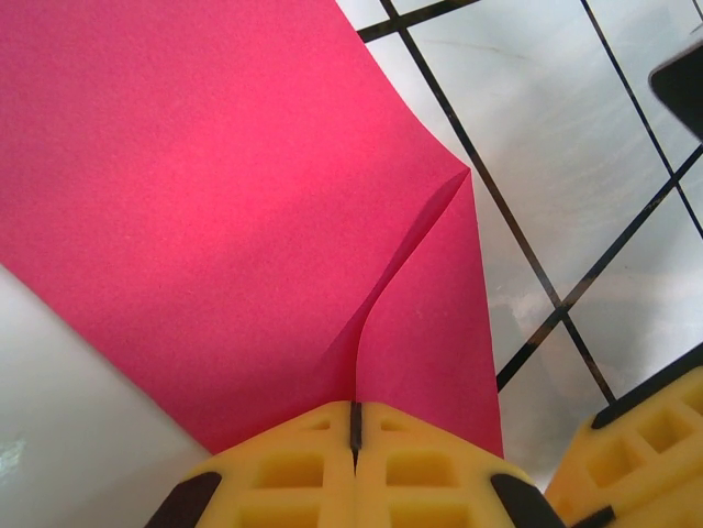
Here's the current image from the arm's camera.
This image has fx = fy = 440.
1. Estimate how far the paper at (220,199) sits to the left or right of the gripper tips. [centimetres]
2.9 to the left
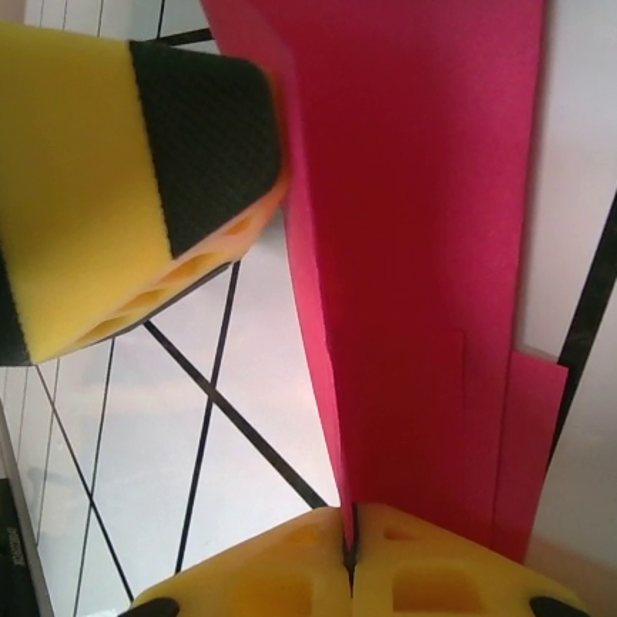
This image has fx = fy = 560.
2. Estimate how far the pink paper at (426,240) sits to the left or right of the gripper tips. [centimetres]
1.2 to the right
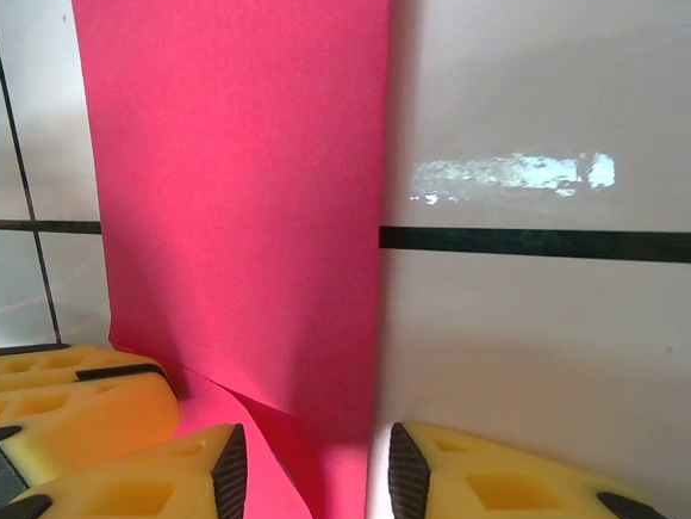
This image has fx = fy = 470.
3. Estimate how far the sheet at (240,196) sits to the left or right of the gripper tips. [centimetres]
1.7 to the left
